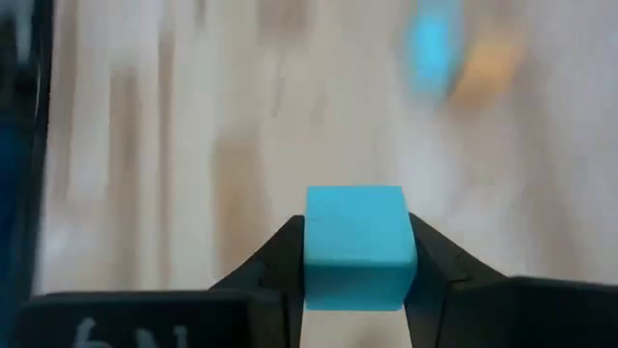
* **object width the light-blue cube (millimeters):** 28
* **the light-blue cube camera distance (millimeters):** 79
